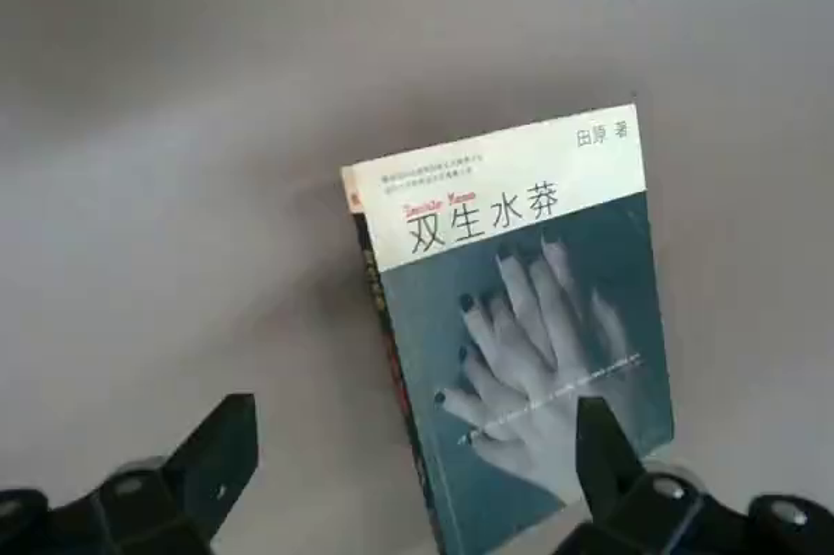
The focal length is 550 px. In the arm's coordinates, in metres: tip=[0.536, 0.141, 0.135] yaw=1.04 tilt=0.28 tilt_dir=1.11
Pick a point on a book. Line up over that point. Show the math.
Book: at (510, 332)
Going straight down, the gripper lands at: (365, 296)
Error right in the picture: about 0.073 m
Error up in the picture: about -0.019 m
Picture right, in the arm's axes = (cos(yaw), sin(yaw)) = (cos(1.04), sin(1.04)) = (0.506, 0.862)
Picture up, in the arm's axes = (-sin(yaw), cos(yaw)) = (-0.862, 0.506)
Move = error right * picture right + error up * picture up = 0.073 * (0.506, 0.862) + (-0.019) * (-0.862, 0.506) = (0.053, 0.053) m
Goal = tip + move = (0.536, 0.141) + (0.053, 0.053) = (0.589, 0.194) m
Distance to move = sqrt(0.053^2 + 0.053^2) = 0.075 m
Lined up to begin with (within 0.02 m)? 0.075 >= 0.02, so no
